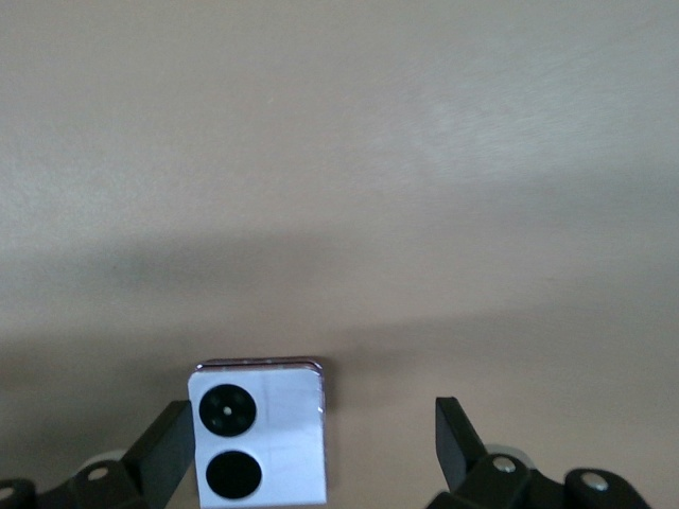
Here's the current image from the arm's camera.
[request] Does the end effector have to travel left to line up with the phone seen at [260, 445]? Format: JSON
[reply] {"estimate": true}
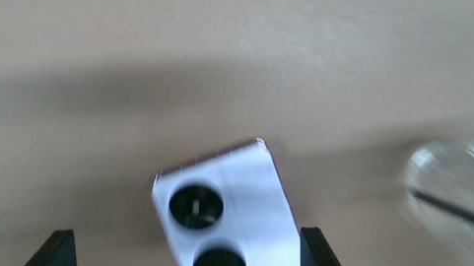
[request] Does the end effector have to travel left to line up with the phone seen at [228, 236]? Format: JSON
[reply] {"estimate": false}
